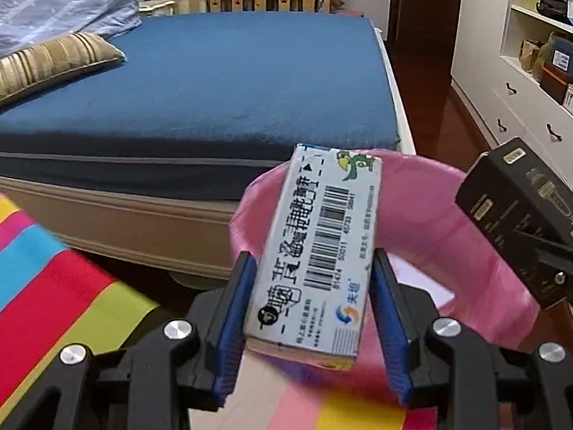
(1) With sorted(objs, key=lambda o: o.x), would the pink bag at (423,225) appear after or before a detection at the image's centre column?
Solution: After.
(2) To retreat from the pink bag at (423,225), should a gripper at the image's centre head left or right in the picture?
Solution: Left.
